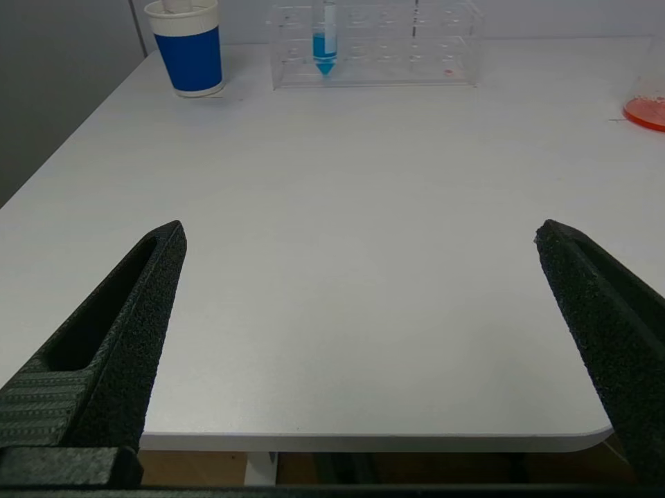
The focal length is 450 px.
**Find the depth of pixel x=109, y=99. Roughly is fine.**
About 53cm.

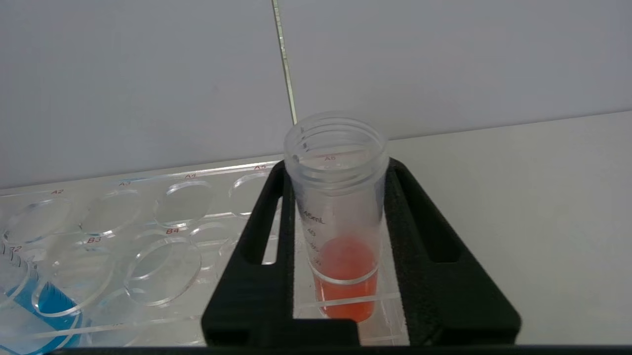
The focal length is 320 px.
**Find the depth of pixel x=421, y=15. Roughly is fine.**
About 22cm.

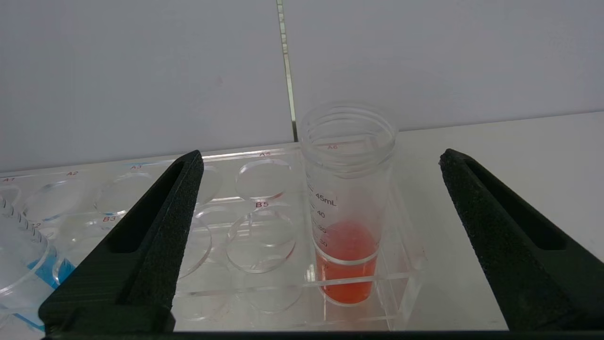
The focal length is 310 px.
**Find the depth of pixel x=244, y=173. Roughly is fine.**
About 27cm.

